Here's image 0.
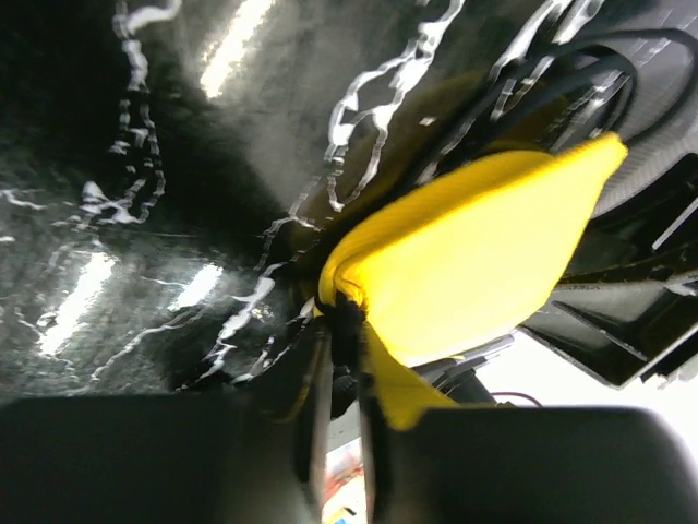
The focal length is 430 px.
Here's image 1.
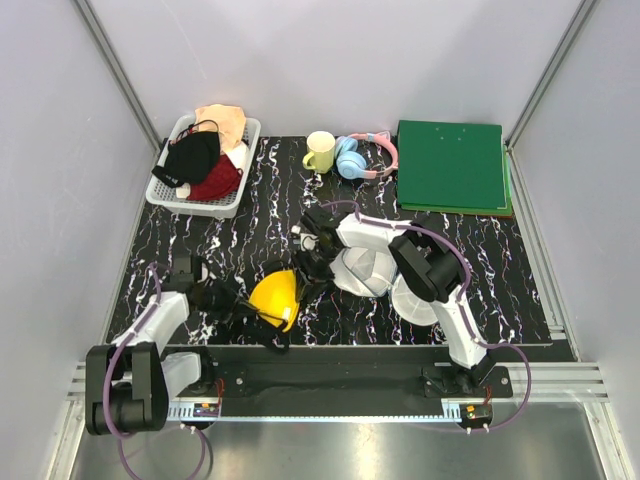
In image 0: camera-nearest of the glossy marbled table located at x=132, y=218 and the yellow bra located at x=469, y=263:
glossy marbled table
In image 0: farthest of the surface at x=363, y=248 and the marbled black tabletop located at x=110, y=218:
surface at x=363, y=248
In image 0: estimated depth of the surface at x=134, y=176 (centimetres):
7.5
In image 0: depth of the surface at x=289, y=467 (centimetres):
7.4
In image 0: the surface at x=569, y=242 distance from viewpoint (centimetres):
15.5
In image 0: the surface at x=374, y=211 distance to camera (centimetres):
13.4
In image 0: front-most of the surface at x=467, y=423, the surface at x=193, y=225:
surface at x=467, y=423
